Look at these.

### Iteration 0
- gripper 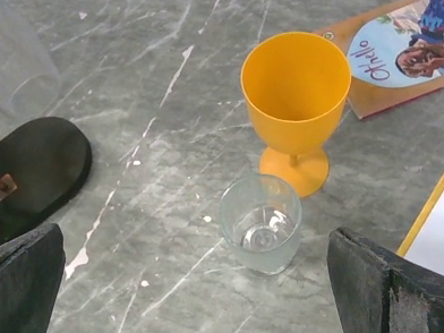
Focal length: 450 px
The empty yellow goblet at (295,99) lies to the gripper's right.
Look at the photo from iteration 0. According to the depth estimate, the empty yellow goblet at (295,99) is 40 centimeters from the camera.

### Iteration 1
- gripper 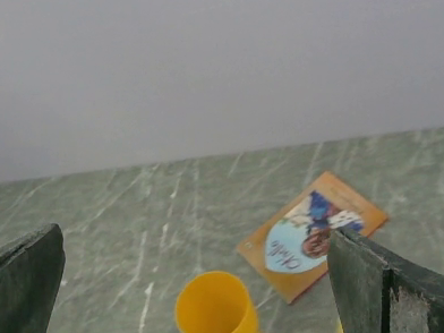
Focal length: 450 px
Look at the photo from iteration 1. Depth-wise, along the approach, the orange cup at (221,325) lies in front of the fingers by 13 centimeters.
